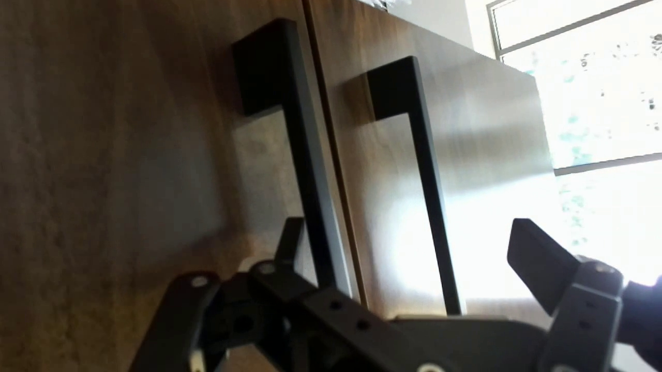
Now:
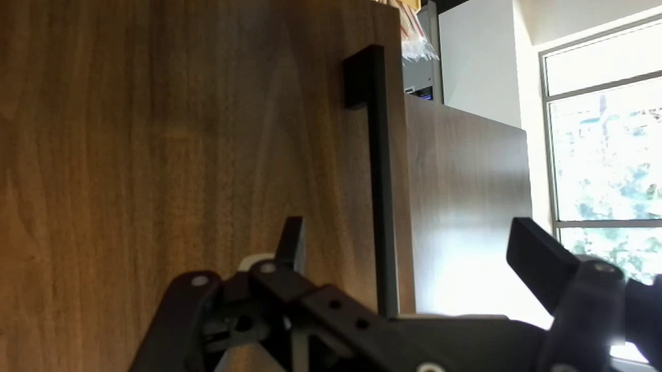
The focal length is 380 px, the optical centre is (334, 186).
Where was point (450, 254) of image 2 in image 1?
[499, 244]
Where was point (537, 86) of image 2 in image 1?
[489, 40]
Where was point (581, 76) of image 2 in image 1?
[530, 26]
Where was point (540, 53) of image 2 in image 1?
[488, 6]
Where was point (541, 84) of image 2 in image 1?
[493, 38]
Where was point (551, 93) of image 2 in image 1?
[503, 46]
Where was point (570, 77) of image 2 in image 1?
[519, 28]
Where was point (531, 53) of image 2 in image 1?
[480, 9]
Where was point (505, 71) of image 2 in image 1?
[456, 27]
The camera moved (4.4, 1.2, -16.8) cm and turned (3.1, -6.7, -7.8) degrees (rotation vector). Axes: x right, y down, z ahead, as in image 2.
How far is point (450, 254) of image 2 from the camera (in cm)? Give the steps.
In image 1: (499, 244)
Lens distortion: small
Corrected for the turn = (499, 244) rotated by (-3.1, 6.7, 7.8) degrees = (545, 296)
Shift in x = 545 − 450 = 95 px
Pixels from centre = 545 − 334 = 211 px
Depth = (focal length × move right − pixels from centre × move ahead) / shift = (380 × 4.4 − 211 × (-16.8)) / 95 = (1672 − (-3544.8)) / 95 = 5216.8 / 95 = 54.9 cm
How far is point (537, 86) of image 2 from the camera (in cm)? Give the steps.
In image 1: (489, 40)
Lens distortion: small
Corrected for the turn = (489, 40) rotated by (-3.1, 6.7, 7.8) degrees = (558, 81)
Shift in x = 558 − 537 = 21 px
Pixels from centre = 558 − 334 = 224 px
Depth = (focal length × move right − pixels from centre × move ahead) / shift = (380 × 4.4 − 224 × (-16.8)) / 21 = (1672 − (-3763.2)) / 21 = 5435.2 / 21 = 258.8 cm
